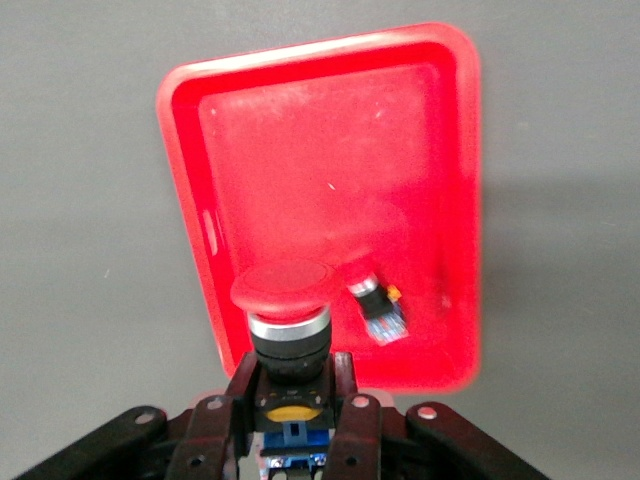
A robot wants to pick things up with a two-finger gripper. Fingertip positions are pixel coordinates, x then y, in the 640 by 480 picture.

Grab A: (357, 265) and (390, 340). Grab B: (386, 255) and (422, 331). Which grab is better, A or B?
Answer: A

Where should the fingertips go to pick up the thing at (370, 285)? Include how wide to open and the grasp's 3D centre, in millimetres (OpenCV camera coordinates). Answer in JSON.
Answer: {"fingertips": [[344, 324], [426, 296]], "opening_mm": 88, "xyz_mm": [61, 66, 388]}

